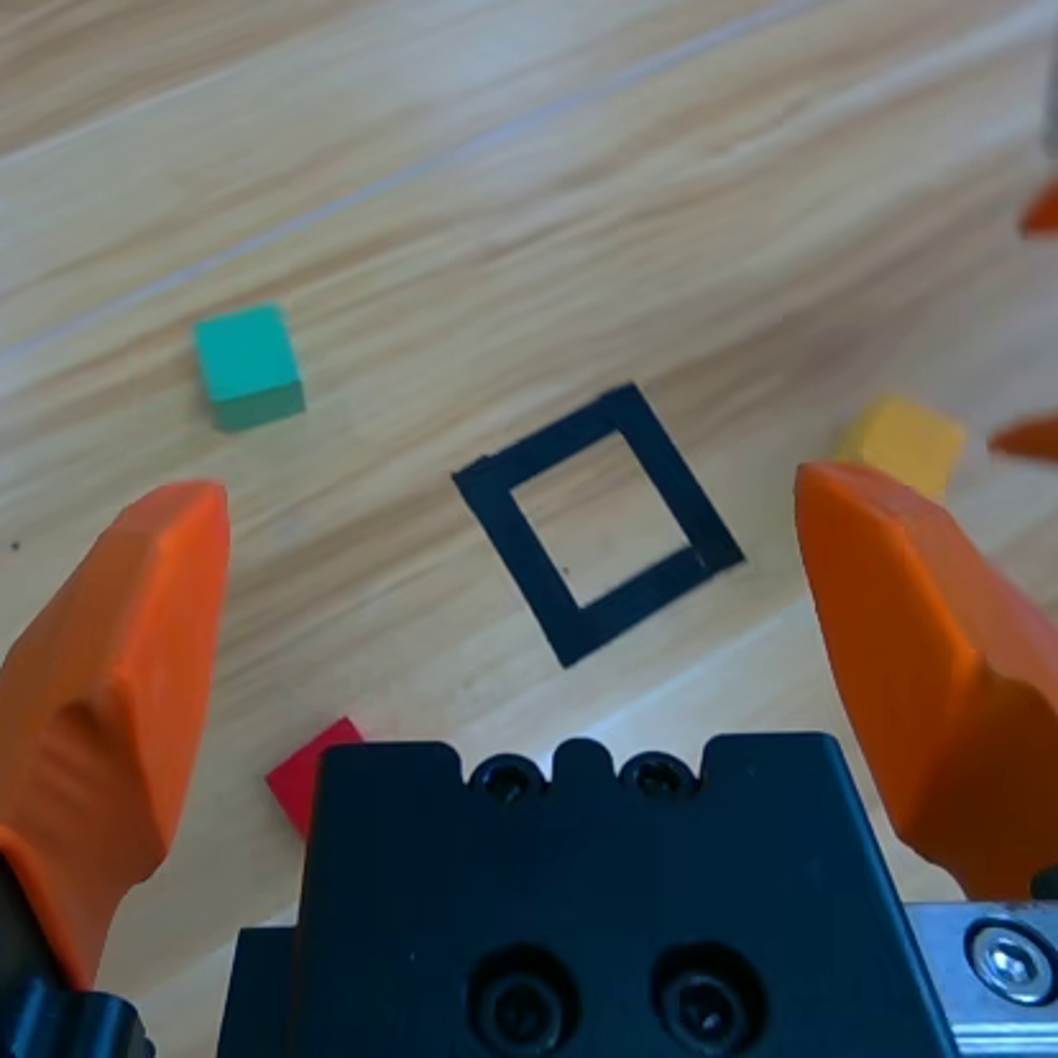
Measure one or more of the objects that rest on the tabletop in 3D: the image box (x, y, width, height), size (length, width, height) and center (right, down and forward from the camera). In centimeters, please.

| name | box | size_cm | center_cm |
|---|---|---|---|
| green cube | [194, 304, 110, 128] | [4.3, 4.1, 4.1] | [-12.7, -7.1, 45.0] |

